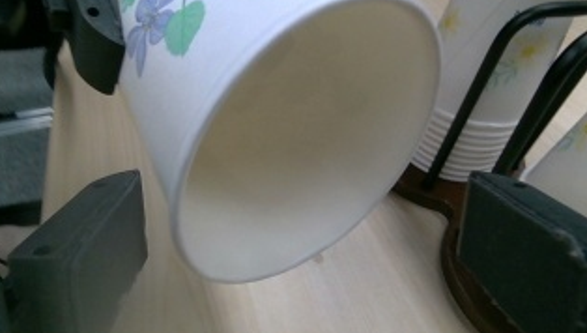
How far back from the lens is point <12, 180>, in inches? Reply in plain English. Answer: In this image, the depth of point <12, 180> is roughly 42.3 inches.
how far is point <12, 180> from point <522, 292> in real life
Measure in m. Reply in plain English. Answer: Measured in 3D, the distance from point <522, 292> to point <12, 180> is 1.287 meters.
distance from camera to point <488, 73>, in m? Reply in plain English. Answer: From the lens, point <488, 73> is about 0.195 meters away.
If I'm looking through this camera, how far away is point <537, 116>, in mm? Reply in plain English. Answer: Relative to the camera, point <537, 116> sits at a depth of 170 millimeters.
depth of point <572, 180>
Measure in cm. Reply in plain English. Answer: In camera coordinates, point <572, 180> has a depth of 16.0 centimeters.
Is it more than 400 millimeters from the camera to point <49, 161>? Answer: no
